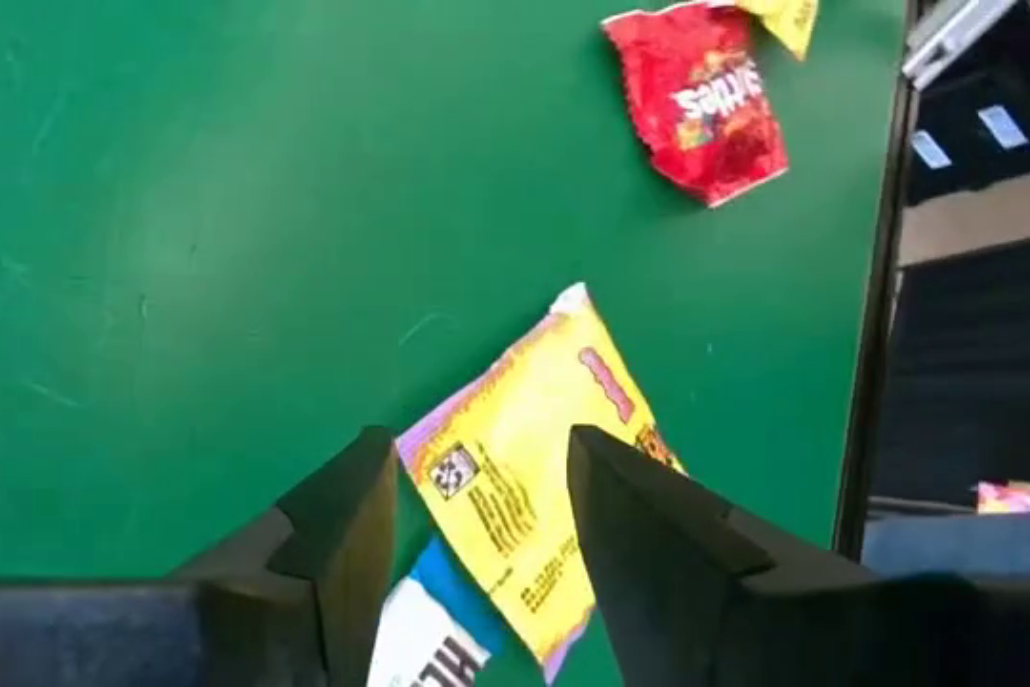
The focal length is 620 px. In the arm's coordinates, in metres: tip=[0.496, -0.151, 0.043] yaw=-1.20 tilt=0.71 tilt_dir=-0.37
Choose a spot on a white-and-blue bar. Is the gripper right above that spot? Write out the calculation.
White-and-blue bar: pixel (430, 647)
Going straight down, the gripper lands at: (376, 454)
Gap right in the image ≈ 0.012 m
Gap up in the image ≈ -0.046 m
Image right, in the arm's axes = (cos(yaw), sin(yaw)) = (cos(-1.20), sin(-1.20)) = (0.362, -0.932)
Image up, in the arm's axes = (-sin(yaw), cos(yaw)) = (0.932, 0.362)
Move = gap right × image right + gap up × image up = 0.012 × (0.362, -0.932) + (-0.046) × (0.932, 0.362) = (-0.039, -0.028) m
Goal = tip + move = (0.496, -0.151) + (-0.039, -0.028) = (0.457, -0.179) m
Distance to move = √((-0.039)² + (-0.028)²) = 0.048 m
Lined up (within 0.02 m)? 0.048 ≥ 0.02, so no
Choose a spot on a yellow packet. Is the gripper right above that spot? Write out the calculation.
Yellow packet: pixel (535, 476)
Going straight down, the gripper lands at: (376, 454)
Gap right in the image ≈ 0.042 m
Gap up in the image ≈ -0.007 m
Image right, in the arm's axes = (cos(yaw), sin(yaw)) = (cos(-1.20), sin(-1.20)) = (0.362, -0.932)
Image up, in the arm's axes = (-sin(yaw), cos(yaw)) = (0.932, 0.362)
Move = gap right × image right + gap up × image up = 0.042 × (0.362, -0.932) + (-0.007) × (0.932, 0.362) = (0.009, -0.042) m
Goal = tip + move = (0.496, -0.151) + (0.009, -0.042) = (0.505, -0.193) m
Distance to move = √(0.009² + (-0.042)²) = 0.043 m
Lined up (within 0.02 m)? 0.043 ≥ 0.02, so no
